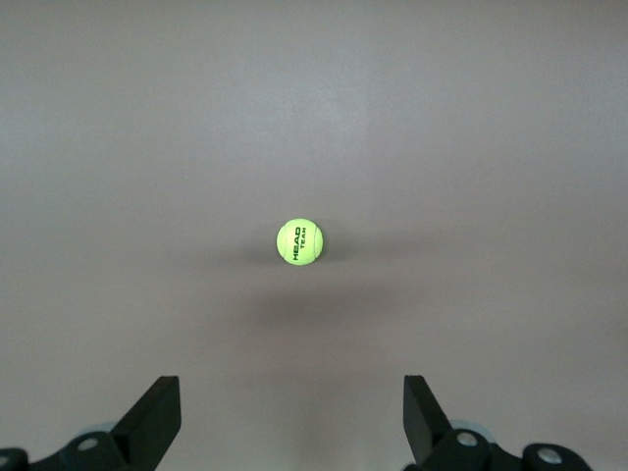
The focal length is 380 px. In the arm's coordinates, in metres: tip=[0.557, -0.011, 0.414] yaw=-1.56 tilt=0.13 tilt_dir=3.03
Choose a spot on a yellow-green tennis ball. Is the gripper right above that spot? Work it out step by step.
Yellow-green tennis ball: at (299, 237)
Going straight down, the gripper lands at: (313, 226)
Gap right in the picture ≈ -0.019 m
Gap up in the picture ≈ -0.013 m
Picture right, in the arm's axes = (cos(yaw), sin(yaw)) = (cos(-1.56), sin(-1.56)) = (0.011, -1.000)
Picture up, in the arm's axes = (-sin(yaw), cos(yaw)) = (1.000, 0.011)
Move = gap right × picture right + gap up × picture up = -0.019 × (0.011, -1.000) + (-0.013) × (1.000, 0.011) = (-0.013, 0.019) m
Target = tip + move = (0.557, -0.011) + (-0.013, 0.019) = (0.544, 0.008) m
Length of the move = √((-0.013)² + 0.019²) = 0.023 m
Lined up (within 0.02 m)? 0.023 ≥ 0.02, so no
